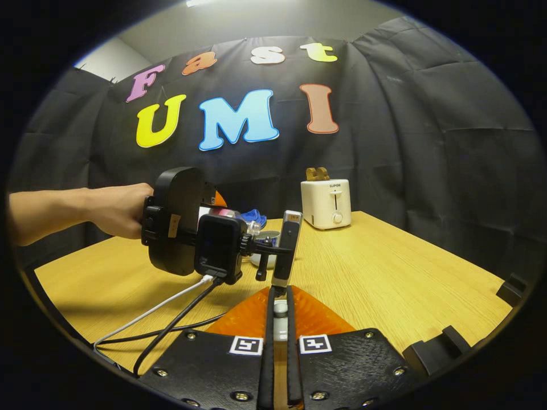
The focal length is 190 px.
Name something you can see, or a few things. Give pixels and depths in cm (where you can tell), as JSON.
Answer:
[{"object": "white toaster", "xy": [326, 203], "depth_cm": 54.0}, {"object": "partly hidden teapot", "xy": [256, 259]}]

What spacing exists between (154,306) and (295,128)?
0.848m

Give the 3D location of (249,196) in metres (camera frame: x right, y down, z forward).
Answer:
(-0.106, -0.042, 0.805)

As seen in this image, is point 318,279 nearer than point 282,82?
Yes

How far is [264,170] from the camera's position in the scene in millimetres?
782

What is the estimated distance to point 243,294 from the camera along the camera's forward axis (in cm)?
25.8

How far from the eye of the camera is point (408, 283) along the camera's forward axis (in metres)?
0.199

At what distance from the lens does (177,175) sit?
193mm

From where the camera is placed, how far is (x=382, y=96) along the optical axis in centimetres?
63.1

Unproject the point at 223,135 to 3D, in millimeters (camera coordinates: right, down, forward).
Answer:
(-230, -358, 751)

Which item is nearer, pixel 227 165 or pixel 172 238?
pixel 172 238

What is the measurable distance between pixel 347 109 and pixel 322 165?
1.242 feet

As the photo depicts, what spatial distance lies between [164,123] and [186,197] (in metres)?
0.836

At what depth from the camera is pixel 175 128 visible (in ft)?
2.420

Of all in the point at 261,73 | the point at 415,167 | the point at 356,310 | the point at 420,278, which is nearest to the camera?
the point at 356,310

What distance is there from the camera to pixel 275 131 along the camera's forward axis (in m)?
0.744

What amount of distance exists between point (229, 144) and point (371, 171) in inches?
26.10

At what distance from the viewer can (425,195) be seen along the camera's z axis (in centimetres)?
54.4
